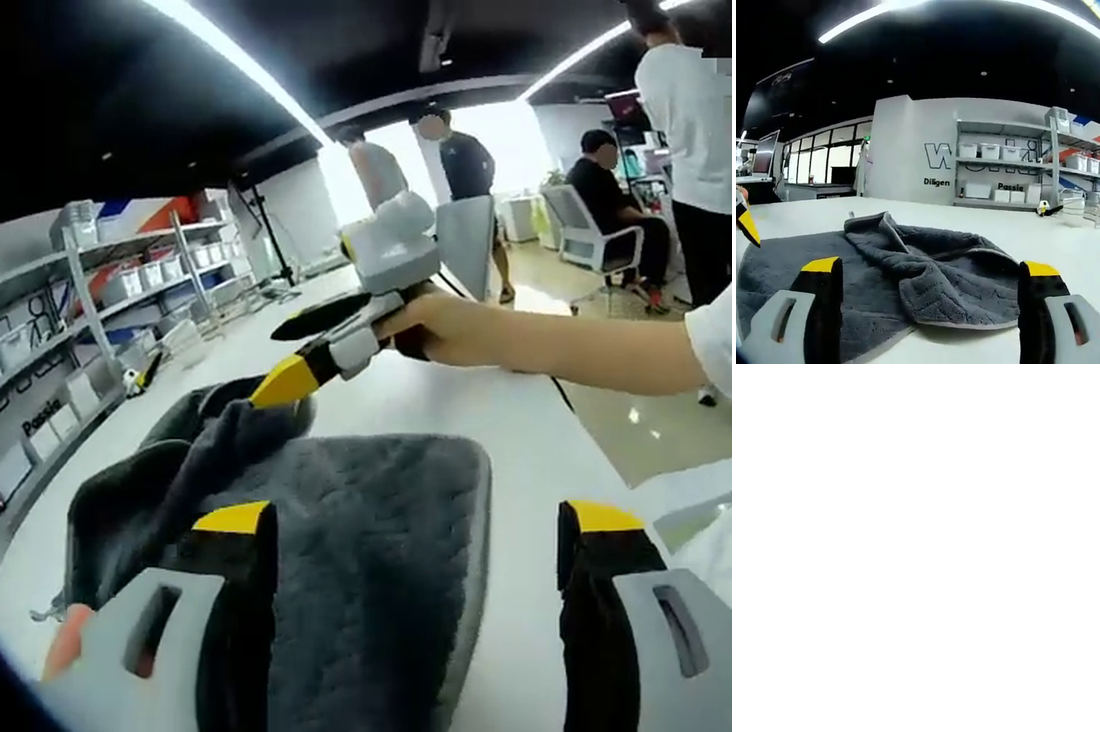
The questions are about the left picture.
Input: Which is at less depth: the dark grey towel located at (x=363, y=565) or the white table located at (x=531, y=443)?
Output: The dark grey towel
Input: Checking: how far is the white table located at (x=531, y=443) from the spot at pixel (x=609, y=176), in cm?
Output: About 199.6 centimetres
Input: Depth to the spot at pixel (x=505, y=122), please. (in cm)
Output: About 427.2 centimetres
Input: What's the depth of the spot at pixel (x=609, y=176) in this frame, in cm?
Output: About 122.1 centimetres
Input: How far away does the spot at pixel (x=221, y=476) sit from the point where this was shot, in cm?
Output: About 26.8 centimetres
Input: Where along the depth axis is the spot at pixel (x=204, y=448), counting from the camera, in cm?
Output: About 26.7 centimetres
